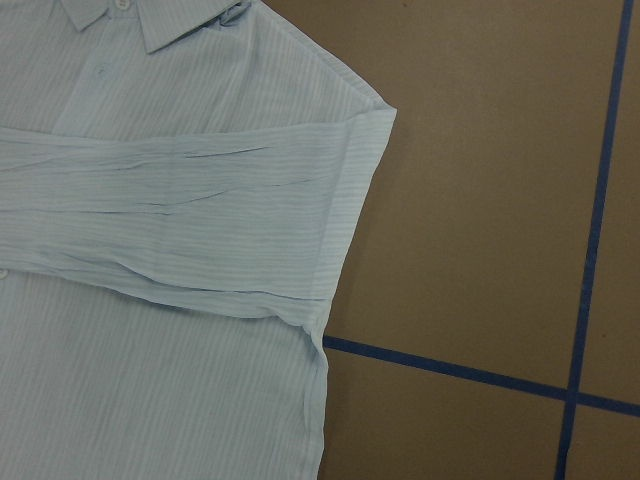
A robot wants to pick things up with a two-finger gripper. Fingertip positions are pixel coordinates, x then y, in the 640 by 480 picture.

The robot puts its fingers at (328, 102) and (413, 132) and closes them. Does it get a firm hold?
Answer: No

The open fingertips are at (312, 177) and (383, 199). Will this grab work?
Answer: Yes

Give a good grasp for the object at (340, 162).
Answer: [[309, 183], [400, 161]]

